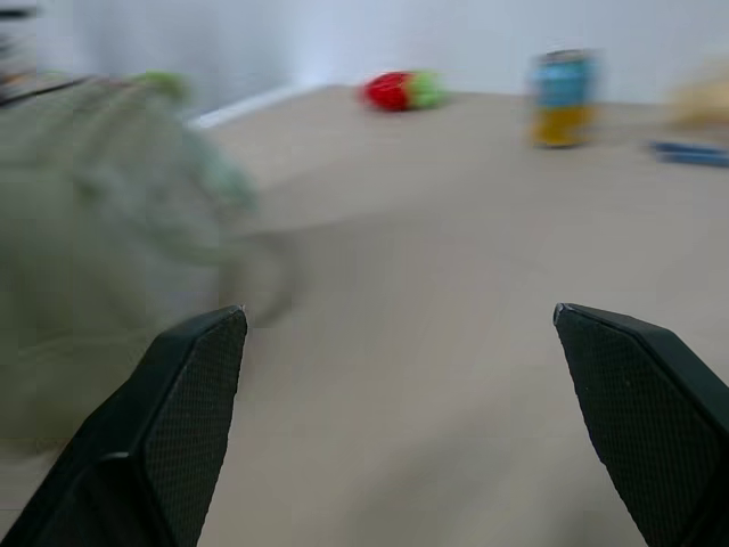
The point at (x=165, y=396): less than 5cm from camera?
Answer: no
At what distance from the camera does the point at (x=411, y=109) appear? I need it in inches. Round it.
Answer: approximately 27in
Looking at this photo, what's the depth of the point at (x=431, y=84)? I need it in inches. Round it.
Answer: approximately 26in
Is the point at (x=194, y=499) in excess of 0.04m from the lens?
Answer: yes
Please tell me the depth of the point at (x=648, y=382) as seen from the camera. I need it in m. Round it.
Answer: approximately 0.07m
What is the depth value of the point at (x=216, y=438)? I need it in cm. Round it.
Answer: approximately 8cm
